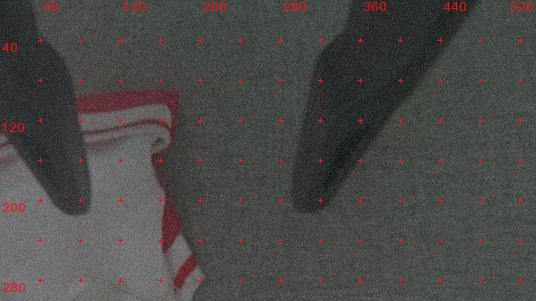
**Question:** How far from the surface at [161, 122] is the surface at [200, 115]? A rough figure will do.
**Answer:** About 2 cm.

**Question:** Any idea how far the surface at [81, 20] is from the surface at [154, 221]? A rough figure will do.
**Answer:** About 8 cm.

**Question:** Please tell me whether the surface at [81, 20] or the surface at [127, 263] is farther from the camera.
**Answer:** The surface at [81, 20].

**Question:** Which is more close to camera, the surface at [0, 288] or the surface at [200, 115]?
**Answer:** The surface at [0, 288].

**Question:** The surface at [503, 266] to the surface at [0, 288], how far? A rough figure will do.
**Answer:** About 15 cm.

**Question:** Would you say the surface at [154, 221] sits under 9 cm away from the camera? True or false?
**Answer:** False.

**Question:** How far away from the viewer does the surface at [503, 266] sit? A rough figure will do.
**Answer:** About 17 cm.

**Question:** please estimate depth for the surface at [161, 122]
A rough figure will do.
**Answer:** About 16 cm.

